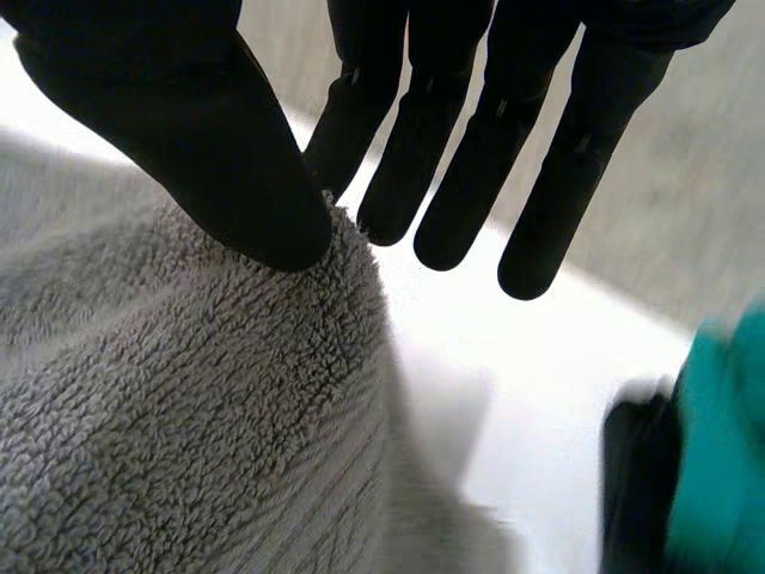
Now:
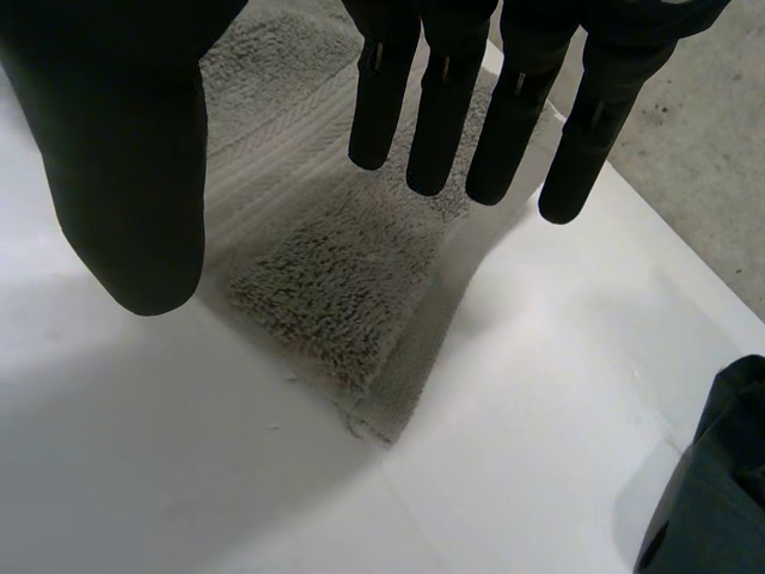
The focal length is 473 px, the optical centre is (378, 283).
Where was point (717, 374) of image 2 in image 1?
[603, 426]
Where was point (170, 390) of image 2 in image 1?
out of view
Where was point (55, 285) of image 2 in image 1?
out of view
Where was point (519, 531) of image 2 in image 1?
out of view
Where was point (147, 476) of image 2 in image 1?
out of view
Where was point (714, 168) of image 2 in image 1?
[531, 175]
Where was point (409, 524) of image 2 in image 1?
out of view
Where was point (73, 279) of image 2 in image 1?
out of view
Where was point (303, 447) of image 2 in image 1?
out of view
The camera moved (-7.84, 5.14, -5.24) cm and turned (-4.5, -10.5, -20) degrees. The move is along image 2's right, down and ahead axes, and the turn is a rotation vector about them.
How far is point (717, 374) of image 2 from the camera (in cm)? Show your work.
In image 1: (603, 426)
Lens distortion: small
Without the rotation = (603, 426) rotated by (4.5, 10.5, 20) degrees = (646, 487)
Shift in y = 487 − 374 = 113 px
Pixels from centre = 487 − 283 = 204 px
Depth = (focal length × move down − pixels from centre × move ahead) / shift = (473 × 5.14 − 204 × (-5.24)) / 113 = (2431.22 − (-1068.96)) / 113 = 3500.18 / 113 = 31.0 cm
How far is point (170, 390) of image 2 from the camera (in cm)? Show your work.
In image 1: out of view, so can't triangulate
Depth ≈ 11.3 cm
